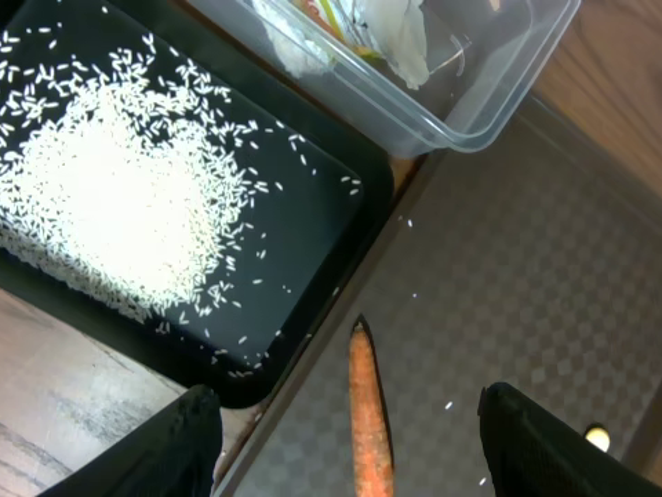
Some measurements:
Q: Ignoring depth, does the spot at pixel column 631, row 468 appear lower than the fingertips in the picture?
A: yes
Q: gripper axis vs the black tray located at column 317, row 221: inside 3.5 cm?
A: no
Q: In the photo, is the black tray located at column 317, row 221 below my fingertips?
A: no
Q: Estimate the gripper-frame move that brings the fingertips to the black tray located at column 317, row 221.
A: 2.0 cm left; 5.1 cm down; 22.7 cm forward
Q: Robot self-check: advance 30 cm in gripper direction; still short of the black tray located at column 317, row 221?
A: no
